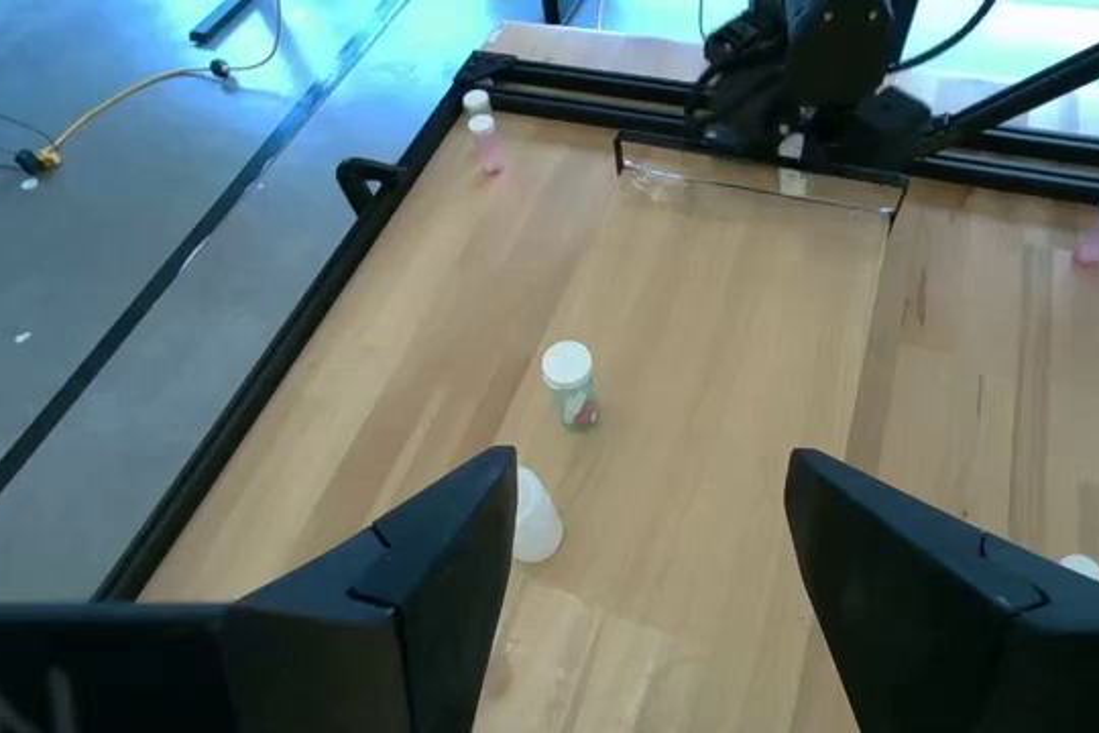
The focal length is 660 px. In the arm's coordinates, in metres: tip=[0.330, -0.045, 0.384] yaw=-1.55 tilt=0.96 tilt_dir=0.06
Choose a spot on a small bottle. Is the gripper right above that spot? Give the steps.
Small bottle: at (566, 359)
Going straight down, the gripper lands at: (645, 710)
Offset right in the picture: about -0.035 m
Offset up in the picture: about 0.157 m
Picture right, in the arm's axes = (cos(yaw), sin(yaw)) = (cos(-1.55), sin(-1.55)) = (0.021, -1.000)
Picture up, in the arm's axes = (-sin(yaw), cos(yaw)) = (1.000, 0.021)
Move = offset right * picture right + offset up * picture up = -0.035 * (0.021, -1.000) + 0.157 * (1.000, 0.021) = (0.156, 0.038) m
New position = tip + move = (0.330, -0.045) + (0.156, 0.038) = (0.486, -0.007) m
Distance to move = sqrt(0.156^2 + 0.038^2) = 0.161 m
Lined up (within 0.02 m)? 0.161 >= 0.02, so no
